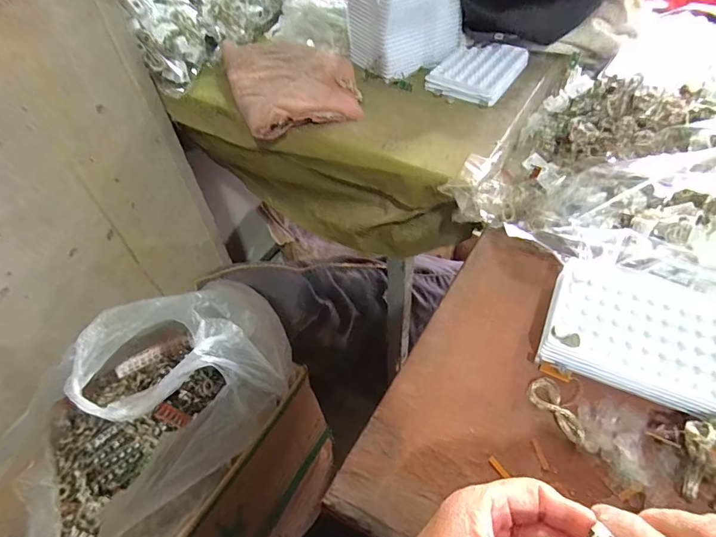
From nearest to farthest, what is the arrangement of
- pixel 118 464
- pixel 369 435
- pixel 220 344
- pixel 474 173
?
pixel 369 435 → pixel 220 344 → pixel 474 173 → pixel 118 464

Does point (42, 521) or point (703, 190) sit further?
point (42, 521)

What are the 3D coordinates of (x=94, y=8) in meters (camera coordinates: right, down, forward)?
(-0.295, -0.290, 0.494)

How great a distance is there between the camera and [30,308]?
0.539 meters

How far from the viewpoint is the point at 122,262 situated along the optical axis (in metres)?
0.633

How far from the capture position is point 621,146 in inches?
18.19

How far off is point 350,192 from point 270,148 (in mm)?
117

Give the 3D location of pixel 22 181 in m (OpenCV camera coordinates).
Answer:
(-0.367, -0.095, 0.484)

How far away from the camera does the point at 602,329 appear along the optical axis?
1.139 feet

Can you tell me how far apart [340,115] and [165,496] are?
454 millimetres

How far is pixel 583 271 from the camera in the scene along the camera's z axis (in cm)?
38.0

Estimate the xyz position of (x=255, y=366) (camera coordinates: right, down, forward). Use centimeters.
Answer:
(-10.1, 9.6, 43.3)

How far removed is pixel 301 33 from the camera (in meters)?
0.641

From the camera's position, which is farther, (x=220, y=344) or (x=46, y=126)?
(x=46, y=126)

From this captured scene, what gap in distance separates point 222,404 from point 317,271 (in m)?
0.456

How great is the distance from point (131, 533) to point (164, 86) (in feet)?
1.775

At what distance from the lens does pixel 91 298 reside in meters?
0.606

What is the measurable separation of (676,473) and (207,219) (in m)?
0.699

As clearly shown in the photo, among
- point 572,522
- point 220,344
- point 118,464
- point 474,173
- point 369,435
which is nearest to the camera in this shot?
point 572,522

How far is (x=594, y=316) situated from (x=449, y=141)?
24.9cm

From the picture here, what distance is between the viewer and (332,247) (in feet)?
3.982

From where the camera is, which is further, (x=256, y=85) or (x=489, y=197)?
(x=256, y=85)

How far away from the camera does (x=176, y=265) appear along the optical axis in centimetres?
73.3
